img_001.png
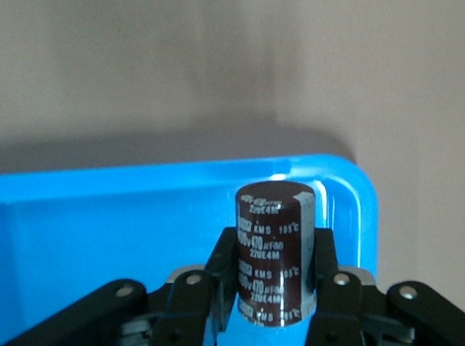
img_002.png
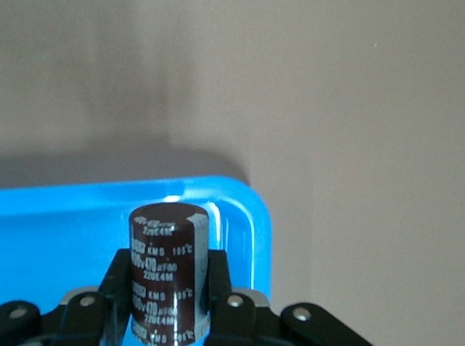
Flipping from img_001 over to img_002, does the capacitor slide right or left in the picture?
Left.
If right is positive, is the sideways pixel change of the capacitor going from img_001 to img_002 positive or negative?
Negative.
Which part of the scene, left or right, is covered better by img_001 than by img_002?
Left.
